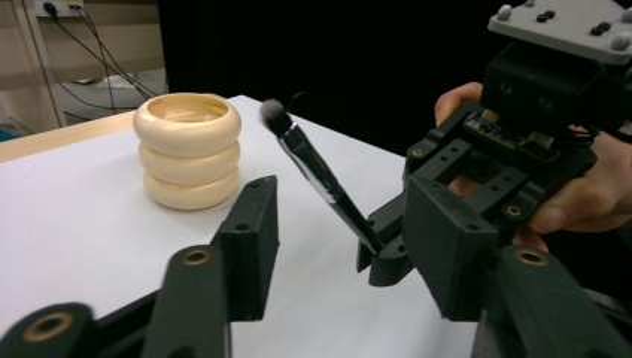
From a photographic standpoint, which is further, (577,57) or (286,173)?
(286,173)

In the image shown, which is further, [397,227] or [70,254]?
[70,254]

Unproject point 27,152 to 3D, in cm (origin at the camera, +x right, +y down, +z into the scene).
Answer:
(-37.8, -3.5, 42.0)

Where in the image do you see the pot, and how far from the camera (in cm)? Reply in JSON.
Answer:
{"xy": [187, 149], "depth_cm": 29.8}

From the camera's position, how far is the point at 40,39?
4.171 feet

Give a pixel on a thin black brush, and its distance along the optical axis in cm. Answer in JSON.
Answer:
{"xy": [321, 175], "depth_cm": 7.2}

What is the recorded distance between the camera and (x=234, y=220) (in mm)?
78

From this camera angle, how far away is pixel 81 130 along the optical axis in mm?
491

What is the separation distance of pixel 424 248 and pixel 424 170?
0.289ft

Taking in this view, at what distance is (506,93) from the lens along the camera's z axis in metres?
0.16

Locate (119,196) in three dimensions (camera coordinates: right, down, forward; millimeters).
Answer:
(-212, 18, 348)

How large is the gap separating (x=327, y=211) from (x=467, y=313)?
305 millimetres

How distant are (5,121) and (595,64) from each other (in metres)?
2.31

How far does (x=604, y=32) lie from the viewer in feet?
0.45

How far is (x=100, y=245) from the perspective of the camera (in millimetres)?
289

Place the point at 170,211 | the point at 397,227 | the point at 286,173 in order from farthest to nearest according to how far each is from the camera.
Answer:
the point at 286,173 > the point at 170,211 > the point at 397,227

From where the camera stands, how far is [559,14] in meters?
0.15

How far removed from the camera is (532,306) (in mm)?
53

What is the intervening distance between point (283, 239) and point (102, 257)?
0.530 feet
